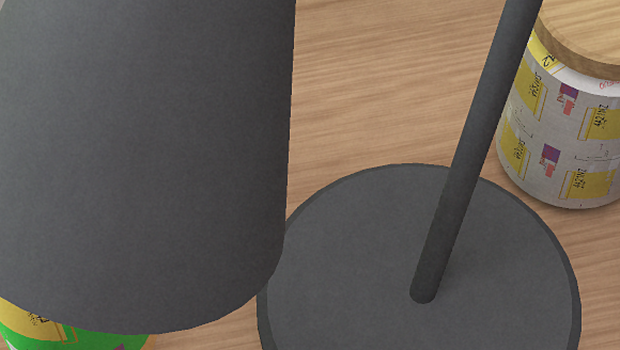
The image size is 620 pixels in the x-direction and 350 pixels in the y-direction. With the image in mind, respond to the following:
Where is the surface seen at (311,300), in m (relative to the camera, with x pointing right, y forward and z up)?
(0.001, 0.572, -0.055)

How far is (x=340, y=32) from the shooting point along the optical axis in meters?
0.671

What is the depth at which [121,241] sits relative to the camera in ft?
0.833

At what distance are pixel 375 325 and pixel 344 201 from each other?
64 millimetres

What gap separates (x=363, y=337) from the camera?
563mm

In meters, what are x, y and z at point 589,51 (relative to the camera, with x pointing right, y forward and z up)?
(0.111, 0.517, 0.049)

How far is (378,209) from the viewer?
59.6 centimetres

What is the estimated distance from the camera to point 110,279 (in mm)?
258

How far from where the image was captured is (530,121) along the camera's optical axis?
57.1 centimetres

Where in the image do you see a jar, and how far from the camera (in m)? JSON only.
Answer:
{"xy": [598, 74], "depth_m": 0.524}

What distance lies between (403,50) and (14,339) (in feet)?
0.831

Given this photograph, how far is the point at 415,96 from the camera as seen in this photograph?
25.61 inches

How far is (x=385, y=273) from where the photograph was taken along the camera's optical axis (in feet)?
1.900
